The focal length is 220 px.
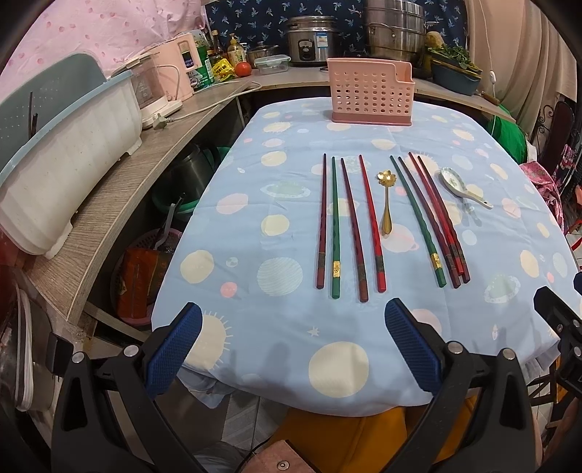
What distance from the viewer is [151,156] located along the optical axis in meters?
0.331

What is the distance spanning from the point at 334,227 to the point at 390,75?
0.350m

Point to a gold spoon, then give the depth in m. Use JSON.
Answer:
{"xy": [386, 198], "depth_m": 0.280}

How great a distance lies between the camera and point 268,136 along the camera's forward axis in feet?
1.428

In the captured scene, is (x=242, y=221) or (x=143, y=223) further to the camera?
(x=143, y=223)

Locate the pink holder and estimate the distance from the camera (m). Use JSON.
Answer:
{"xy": [371, 93], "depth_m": 0.370}

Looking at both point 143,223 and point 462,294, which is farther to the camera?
point 143,223

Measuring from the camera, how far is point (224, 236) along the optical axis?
0.277 meters

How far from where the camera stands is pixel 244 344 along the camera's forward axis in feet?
0.623

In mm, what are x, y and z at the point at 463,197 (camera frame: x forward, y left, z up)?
(258, -256, 57)

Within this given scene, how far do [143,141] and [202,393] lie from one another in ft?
1.796

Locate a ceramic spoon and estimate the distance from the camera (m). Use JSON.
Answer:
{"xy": [462, 187], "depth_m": 0.269}

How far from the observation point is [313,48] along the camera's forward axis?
2.263 ft

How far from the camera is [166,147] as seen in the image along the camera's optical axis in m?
0.343

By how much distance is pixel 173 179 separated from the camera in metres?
0.573

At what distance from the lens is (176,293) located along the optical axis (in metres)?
0.233

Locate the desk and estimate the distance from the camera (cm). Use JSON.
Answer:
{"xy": [276, 349], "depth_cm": 18.4}

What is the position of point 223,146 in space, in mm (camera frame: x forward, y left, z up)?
(781, 261, 341)

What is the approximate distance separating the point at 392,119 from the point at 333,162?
0.217 metres

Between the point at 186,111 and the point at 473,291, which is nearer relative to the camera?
the point at 473,291

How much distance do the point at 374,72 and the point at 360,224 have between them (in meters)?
0.327
